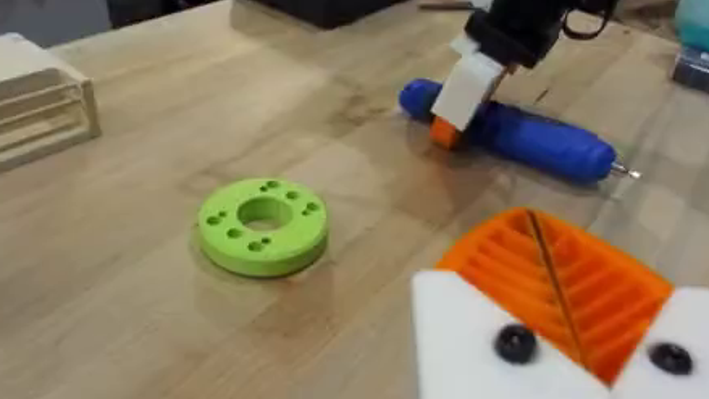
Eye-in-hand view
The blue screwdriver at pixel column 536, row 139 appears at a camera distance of 50.7 cm.
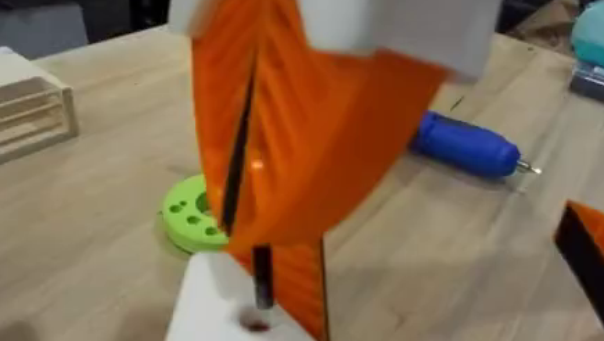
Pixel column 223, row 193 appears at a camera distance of 15.2 cm.
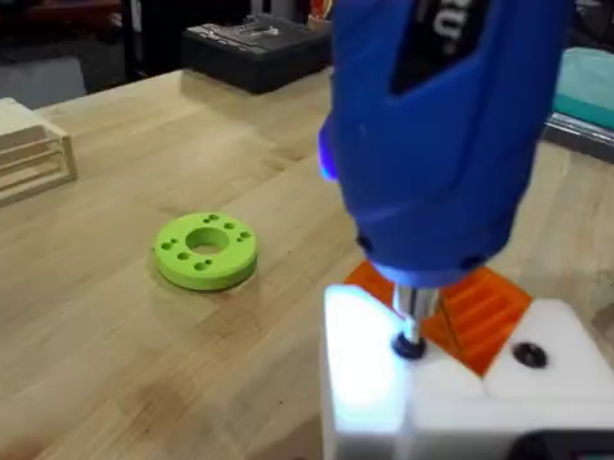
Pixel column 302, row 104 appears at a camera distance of 72.8 cm.
